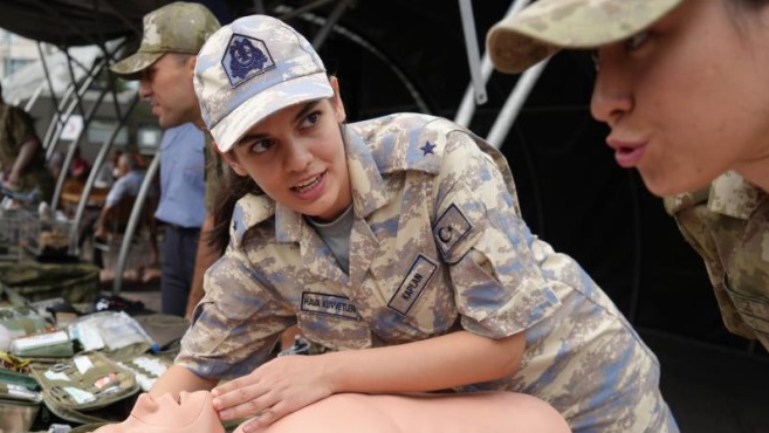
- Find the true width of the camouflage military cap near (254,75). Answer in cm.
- It measures about 16cm.
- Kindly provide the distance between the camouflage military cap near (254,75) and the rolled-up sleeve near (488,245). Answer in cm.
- Looks like 38cm.
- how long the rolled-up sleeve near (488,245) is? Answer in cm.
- around 28cm
